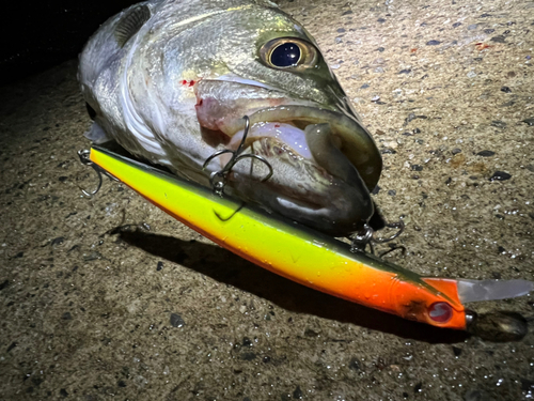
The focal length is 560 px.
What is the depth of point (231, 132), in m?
0.173
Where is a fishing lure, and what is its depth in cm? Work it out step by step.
Pixel: (310, 251)
Opposite edges: (89, 158), (524, 332)
Apparent size = √((524 − 89)² + (332 − 158)²) = 469 px
Real size ≈ 13.8 cm
Distance from the camera = focal length × real size ÷ apparent size = 560 × 13.8 ÷ 469 = 16.5 cm
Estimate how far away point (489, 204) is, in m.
0.209
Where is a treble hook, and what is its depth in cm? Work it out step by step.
Pixel: (233, 162)
Opposite edges: (211, 187), (249, 119)
Apparent size = √((249 − 211)² + (187 − 119)²) = 78 px
Real size ≈ 2.4 cm
Distance from the camera = focal length × real size ÷ apparent size = 560 × 2.4 ÷ 78 = 17.2 cm
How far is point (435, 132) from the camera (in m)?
0.247
